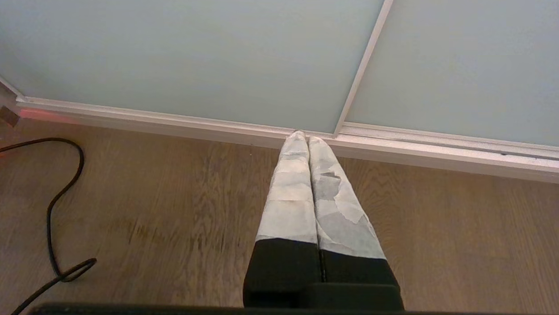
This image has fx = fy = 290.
1. Looking at this photo, what's the depth of the bottom rail at <438, 151>? Answer in a sentence.
It's about 70.9 centimeters away.
2. Looking at this photo, what's the depth of the wooden floor at <170, 212>? Answer in a sentence.
It's about 69.7 centimeters away.
3. Looking at this photo, what's the depth of the point at <481, 266>? Answer in a sentence.
It's about 67.3 centimeters away.
4. Looking at this photo, what's the depth of the point at <225, 293>? Answer in a sentence.
It's about 62.2 centimeters away.
